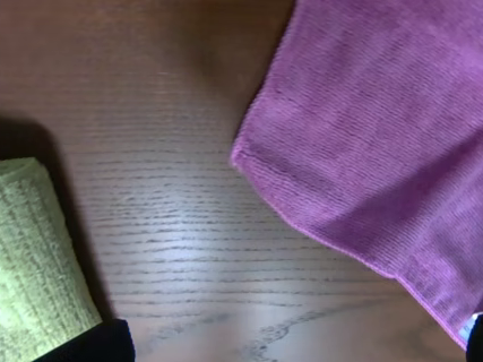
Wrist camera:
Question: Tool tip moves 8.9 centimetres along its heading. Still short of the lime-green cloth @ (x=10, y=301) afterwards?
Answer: No.

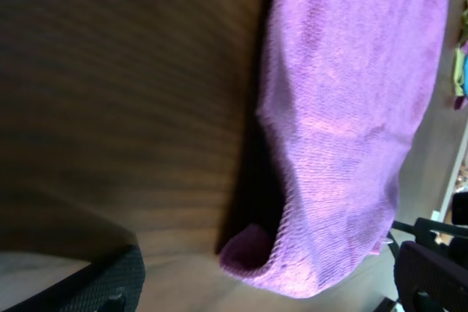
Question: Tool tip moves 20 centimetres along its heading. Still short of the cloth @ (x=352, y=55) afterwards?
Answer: No.

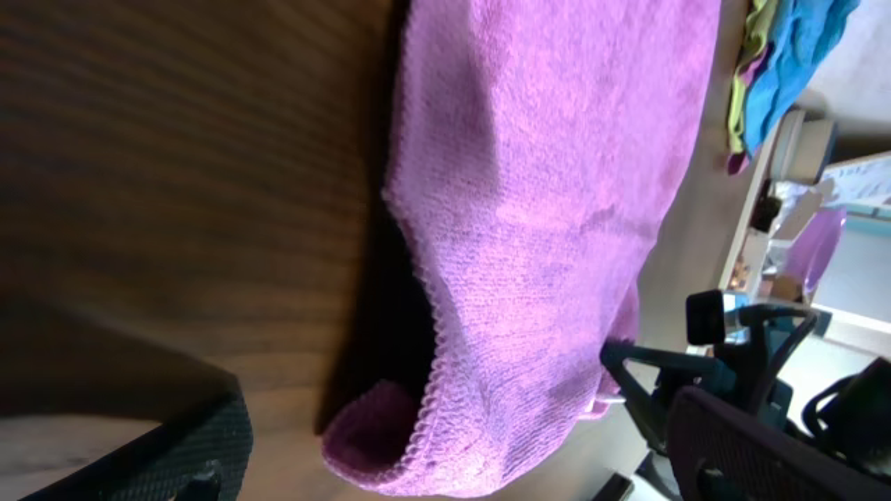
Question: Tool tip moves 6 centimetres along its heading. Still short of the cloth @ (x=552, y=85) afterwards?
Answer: Yes.

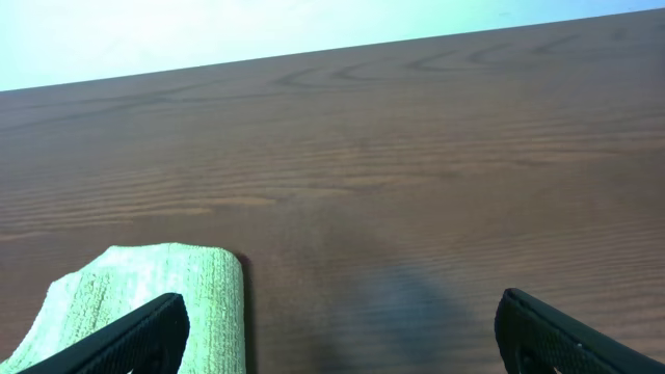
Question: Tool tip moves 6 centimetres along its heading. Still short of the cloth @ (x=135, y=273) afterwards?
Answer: Yes.

